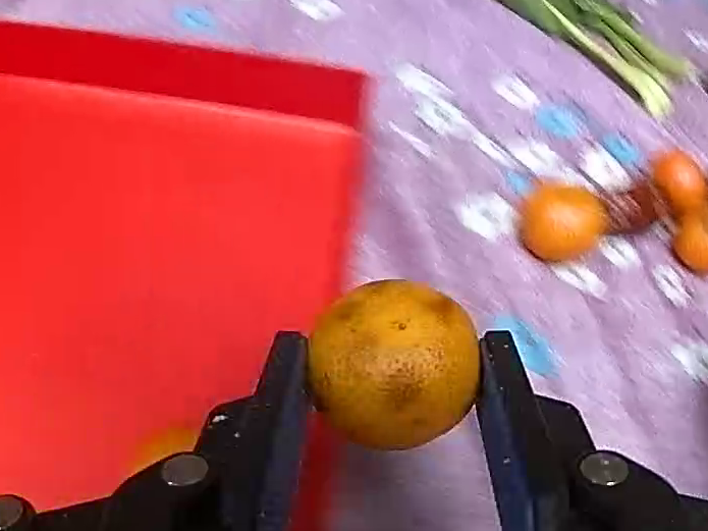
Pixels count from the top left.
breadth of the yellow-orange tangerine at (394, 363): 3 cm
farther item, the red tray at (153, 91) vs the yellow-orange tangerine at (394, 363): The red tray
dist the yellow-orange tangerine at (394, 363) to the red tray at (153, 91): 23 cm
